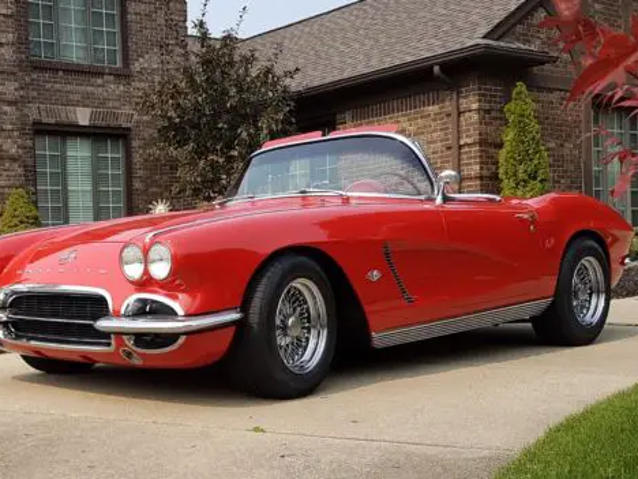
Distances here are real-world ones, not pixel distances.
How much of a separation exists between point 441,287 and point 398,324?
16.3 inches

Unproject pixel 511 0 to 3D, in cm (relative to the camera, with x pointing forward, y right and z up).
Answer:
(1315, 291, 360)

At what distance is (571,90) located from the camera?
1.52 m

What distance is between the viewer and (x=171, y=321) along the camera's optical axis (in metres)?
3.87

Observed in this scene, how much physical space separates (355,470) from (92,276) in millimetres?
1779

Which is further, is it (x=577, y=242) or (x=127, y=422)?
(x=577, y=242)

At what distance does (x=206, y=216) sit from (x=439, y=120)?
846cm

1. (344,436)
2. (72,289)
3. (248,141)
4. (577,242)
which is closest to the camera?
(344,436)

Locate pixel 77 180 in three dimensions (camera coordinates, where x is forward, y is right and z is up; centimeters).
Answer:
(1395, -392, 95)

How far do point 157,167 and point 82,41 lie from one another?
7.76 feet

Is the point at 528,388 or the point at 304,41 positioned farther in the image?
the point at 304,41

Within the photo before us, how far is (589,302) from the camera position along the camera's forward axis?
6.43 meters

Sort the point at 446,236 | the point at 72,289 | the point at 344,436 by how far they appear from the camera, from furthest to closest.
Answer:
1. the point at 446,236
2. the point at 72,289
3. the point at 344,436

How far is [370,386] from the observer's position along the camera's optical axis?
4.66 meters

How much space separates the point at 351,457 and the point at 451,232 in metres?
2.24

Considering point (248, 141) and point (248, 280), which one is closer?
point (248, 280)

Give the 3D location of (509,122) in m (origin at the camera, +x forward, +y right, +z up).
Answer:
(12.15, 2.65, 1.63)

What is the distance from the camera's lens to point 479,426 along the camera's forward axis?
371 centimetres

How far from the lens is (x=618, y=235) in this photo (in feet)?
21.6

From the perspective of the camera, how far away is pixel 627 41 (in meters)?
1.44

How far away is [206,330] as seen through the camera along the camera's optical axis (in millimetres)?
3923

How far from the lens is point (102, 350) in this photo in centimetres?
412

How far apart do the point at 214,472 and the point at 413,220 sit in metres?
2.32
